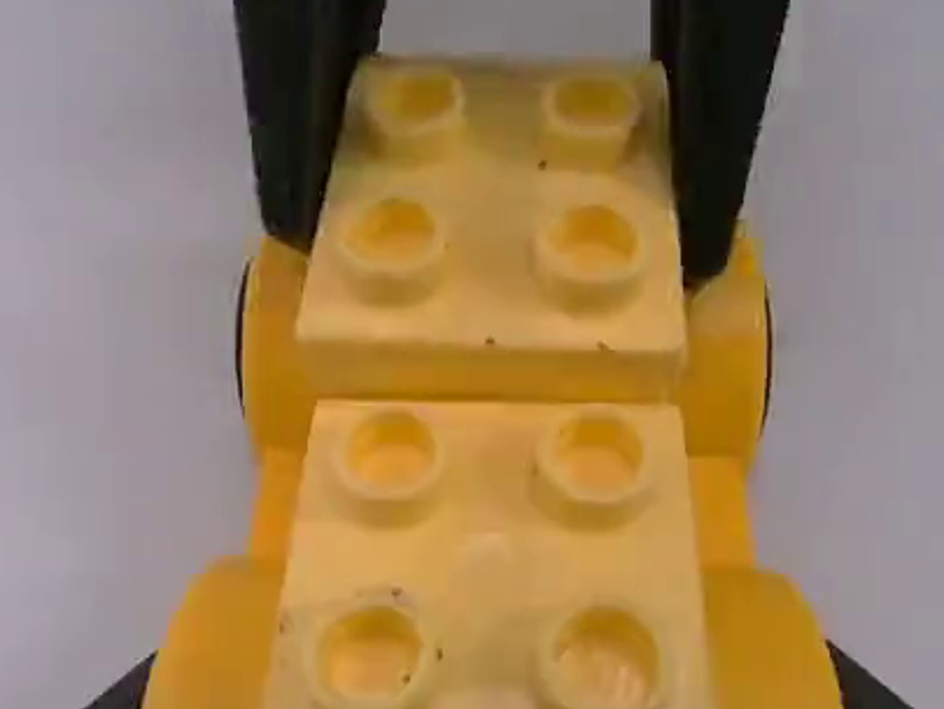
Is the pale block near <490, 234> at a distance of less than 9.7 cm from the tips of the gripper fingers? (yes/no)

Yes

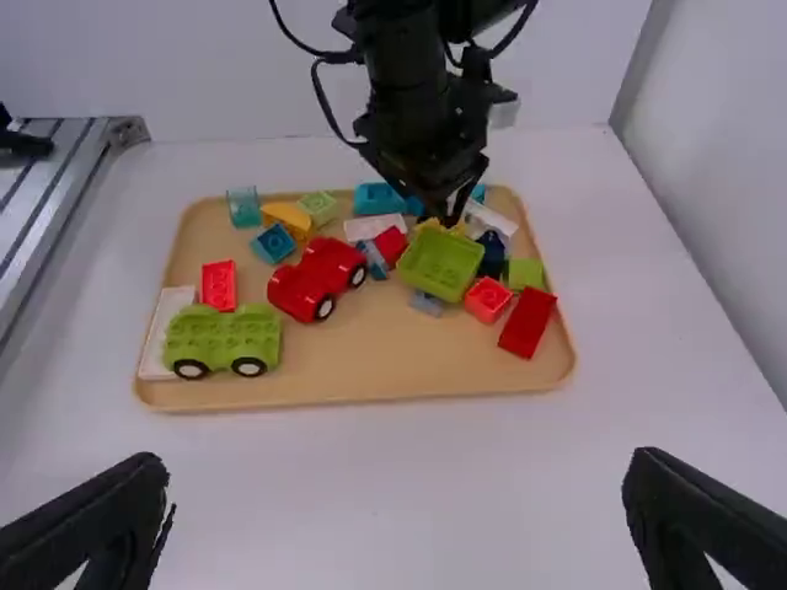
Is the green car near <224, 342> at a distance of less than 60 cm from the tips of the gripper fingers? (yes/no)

Yes

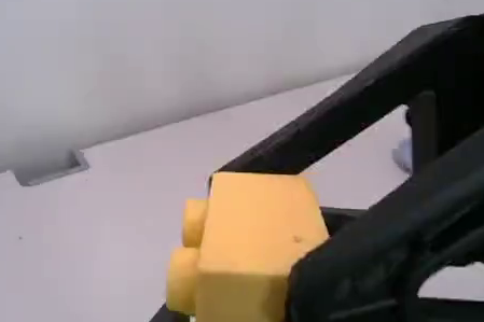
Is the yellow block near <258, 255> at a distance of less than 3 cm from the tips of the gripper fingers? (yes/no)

No

